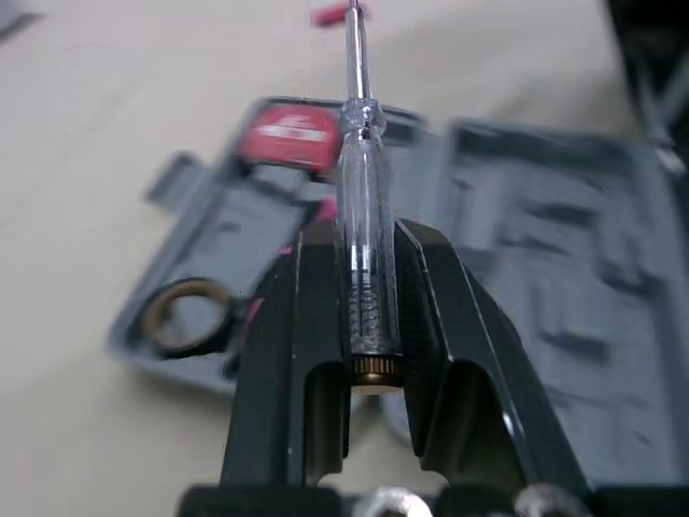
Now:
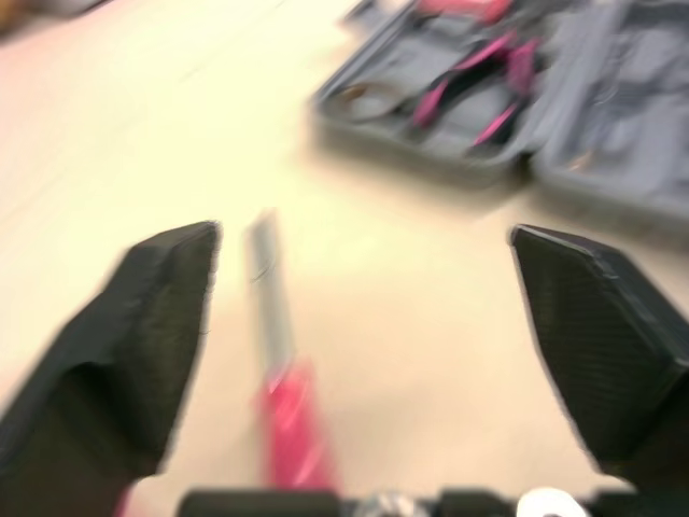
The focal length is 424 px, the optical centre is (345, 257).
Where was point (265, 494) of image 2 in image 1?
on the gripper
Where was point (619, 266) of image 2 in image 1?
on the gripper
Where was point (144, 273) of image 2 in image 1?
on the gripper
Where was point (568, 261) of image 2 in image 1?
on the gripper
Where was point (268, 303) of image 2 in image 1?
out of view
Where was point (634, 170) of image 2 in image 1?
hidden
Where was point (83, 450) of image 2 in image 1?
on the gripper
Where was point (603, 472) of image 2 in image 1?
on the gripper
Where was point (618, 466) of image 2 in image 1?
on the gripper
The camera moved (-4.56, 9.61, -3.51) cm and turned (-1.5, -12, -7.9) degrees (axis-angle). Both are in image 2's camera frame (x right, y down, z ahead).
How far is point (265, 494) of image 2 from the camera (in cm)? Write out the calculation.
In image 1: it moves with the camera, so can't triangulate
Estimated depth ≈ 5.0 cm
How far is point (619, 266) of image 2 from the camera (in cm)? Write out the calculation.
In image 1: it moves with the camera, so can't triangulate
Estimated depth ≈ 6.9 cm
